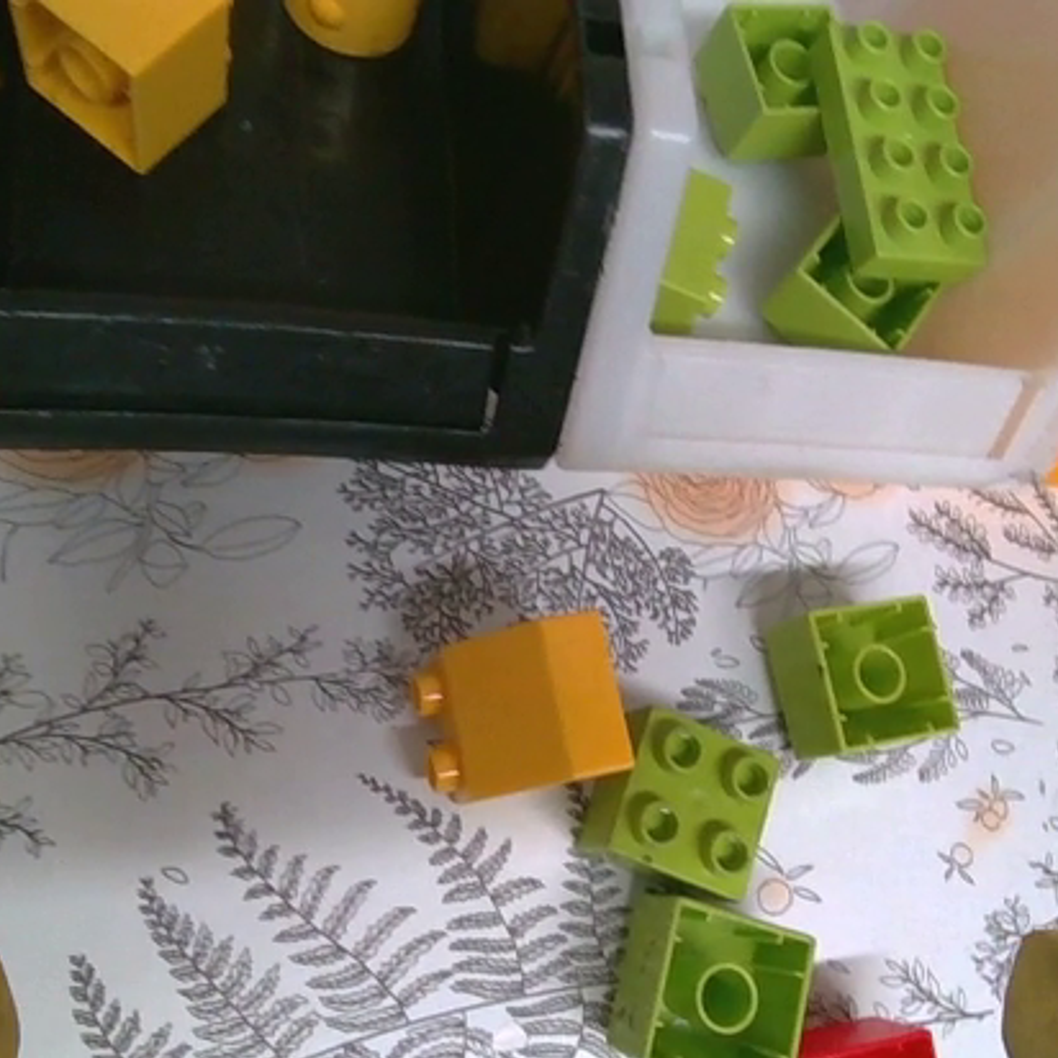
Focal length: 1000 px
> If the small green brick at [712, 977] and the orange-yellow lego at [527, 704] were packed into a tray keeping their left-to-right order from the photo, which end would the orange-yellow lego at [527, 704] go in, right or left?
Left.
> Would a left-to-right scan of this photo reach the small green brick at [712, 977] before the orange-yellow lego at [527, 704]?
No.
